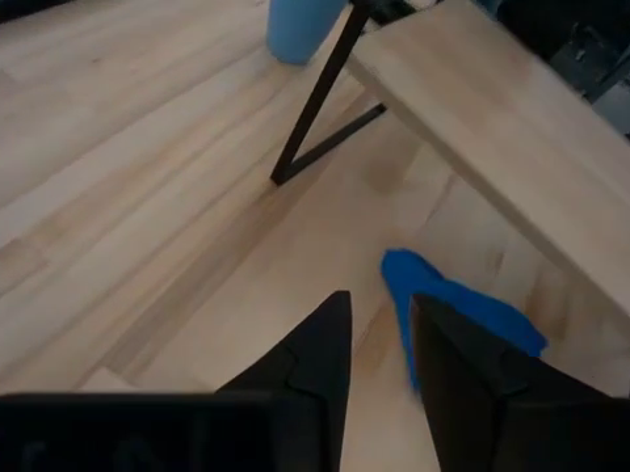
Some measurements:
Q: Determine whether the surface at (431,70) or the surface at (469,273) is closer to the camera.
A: The surface at (431,70)
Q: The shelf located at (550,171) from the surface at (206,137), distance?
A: 27.3 cm
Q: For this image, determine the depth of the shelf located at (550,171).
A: 27.7 cm
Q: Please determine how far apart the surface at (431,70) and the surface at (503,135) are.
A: 6.5 cm
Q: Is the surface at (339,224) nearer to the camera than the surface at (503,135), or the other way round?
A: The surface at (503,135)
